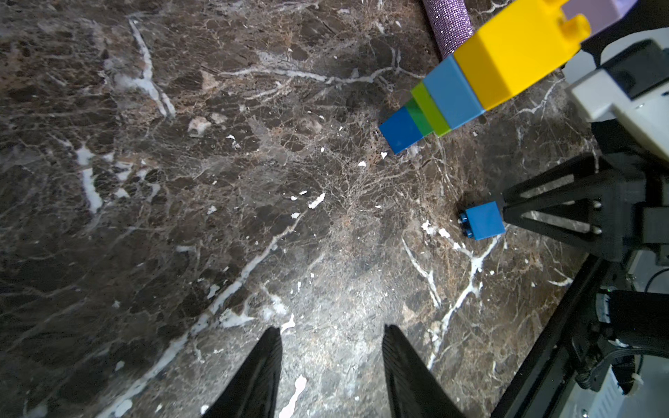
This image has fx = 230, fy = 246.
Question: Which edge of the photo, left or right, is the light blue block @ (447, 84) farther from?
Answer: left

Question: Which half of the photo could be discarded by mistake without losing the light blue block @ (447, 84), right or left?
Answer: left

